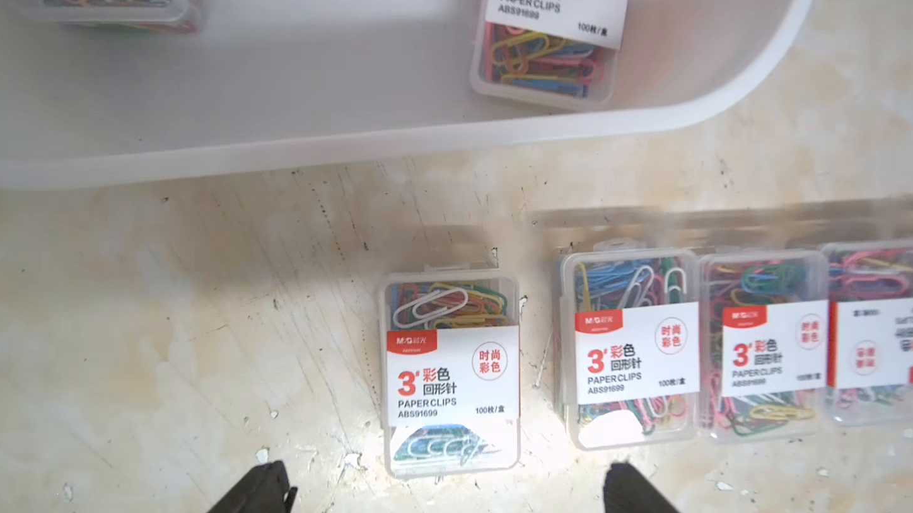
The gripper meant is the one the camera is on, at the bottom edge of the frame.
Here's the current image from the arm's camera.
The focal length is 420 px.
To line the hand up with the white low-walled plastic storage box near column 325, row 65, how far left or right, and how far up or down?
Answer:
4.1 centimeters to the left and 7.5 centimeters up, roughly.
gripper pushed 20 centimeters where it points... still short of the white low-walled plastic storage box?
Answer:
No
